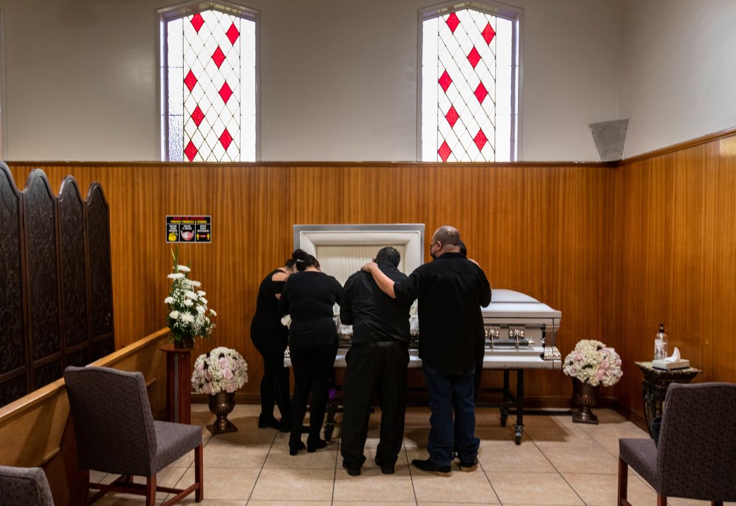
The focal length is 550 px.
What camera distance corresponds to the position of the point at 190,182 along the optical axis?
16.3 ft

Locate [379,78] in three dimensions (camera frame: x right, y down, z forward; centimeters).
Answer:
(11, -159, 506)

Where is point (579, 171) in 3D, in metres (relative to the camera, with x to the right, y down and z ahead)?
(1.89, -0.73, 4.95)

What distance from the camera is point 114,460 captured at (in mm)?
2703

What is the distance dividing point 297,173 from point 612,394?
347 cm

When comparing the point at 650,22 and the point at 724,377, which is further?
the point at 650,22

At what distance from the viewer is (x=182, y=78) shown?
5242 mm

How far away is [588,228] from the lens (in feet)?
16.3

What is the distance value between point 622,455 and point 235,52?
180 inches

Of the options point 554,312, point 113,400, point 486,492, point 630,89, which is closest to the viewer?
point 113,400

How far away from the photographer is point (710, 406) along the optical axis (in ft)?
7.95

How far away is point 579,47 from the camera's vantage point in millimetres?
5035

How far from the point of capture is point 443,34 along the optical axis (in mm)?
5215

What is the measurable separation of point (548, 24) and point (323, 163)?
2406 millimetres

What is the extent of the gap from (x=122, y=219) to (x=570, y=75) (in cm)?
426

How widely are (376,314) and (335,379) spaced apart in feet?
6.12

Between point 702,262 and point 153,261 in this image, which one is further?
point 153,261

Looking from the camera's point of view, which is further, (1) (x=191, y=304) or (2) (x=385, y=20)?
(2) (x=385, y=20)

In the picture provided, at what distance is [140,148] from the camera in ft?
16.6

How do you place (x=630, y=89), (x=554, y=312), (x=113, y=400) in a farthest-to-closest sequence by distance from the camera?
(x=630, y=89), (x=554, y=312), (x=113, y=400)

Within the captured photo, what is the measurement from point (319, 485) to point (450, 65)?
384 centimetres

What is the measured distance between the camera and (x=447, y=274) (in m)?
3.39

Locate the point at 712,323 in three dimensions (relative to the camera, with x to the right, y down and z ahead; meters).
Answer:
(2.27, 0.46, 3.65)
